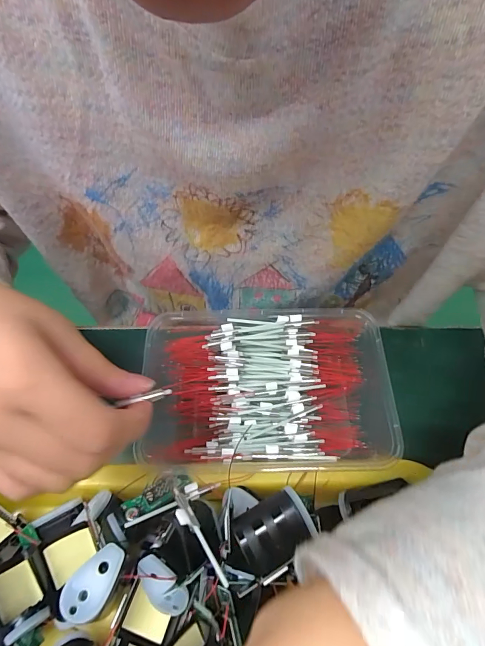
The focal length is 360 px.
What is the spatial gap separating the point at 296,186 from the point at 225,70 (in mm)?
72

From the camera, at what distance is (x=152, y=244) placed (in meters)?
0.249

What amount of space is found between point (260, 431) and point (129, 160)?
0.627 ft

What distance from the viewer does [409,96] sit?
171 mm

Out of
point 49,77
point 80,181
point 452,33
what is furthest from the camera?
point 80,181

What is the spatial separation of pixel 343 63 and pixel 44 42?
140mm

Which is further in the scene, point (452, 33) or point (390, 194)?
point (390, 194)

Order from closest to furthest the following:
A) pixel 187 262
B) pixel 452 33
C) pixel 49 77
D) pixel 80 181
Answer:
pixel 452 33, pixel 49 77, pixel 80 181, pixel 187 262

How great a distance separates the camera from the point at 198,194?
0.713 feet

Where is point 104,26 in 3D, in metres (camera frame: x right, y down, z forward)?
(-0.060, -0.130, 0.158)

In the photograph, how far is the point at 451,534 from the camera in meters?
0.126

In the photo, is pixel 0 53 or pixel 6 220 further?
pixel 6 220

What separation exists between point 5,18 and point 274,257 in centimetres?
18.4

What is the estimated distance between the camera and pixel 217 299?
29.7 centimetres

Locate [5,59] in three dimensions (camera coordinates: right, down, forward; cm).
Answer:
(-11.3, -12.5, 17.2)

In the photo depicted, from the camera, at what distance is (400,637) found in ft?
0.353

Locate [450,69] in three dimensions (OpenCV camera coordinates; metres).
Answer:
(0.094, -0.114, 0.163)

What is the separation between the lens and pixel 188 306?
315 millimetres

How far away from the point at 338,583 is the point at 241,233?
0.195 meters

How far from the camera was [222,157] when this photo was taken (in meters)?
0.193

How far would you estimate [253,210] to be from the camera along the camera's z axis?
0.750 ft

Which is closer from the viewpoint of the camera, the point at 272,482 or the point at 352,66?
the point at 352,66

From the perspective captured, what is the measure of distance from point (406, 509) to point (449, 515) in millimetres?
16
